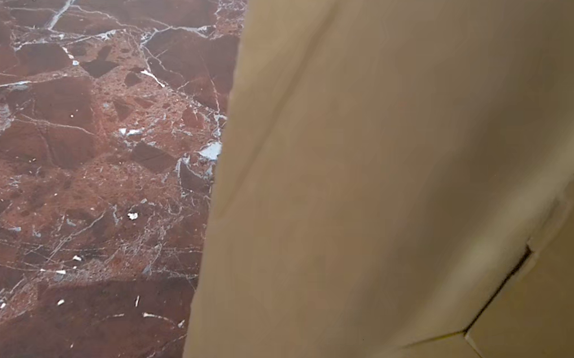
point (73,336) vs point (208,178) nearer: Point (73,336)
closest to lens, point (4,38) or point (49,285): Point (49,285)
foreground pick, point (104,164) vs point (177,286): Point (177,286)
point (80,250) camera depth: 22 cm
